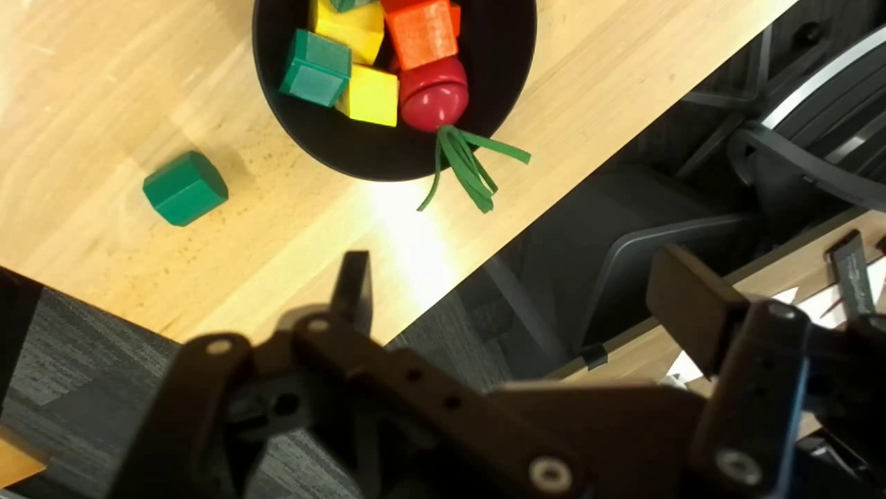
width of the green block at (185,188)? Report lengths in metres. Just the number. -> 0.048
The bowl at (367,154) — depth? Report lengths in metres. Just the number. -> 0.346
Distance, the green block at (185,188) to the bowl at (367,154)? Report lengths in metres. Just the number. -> 0.122
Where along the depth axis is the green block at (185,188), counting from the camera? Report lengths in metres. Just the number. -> 0.335
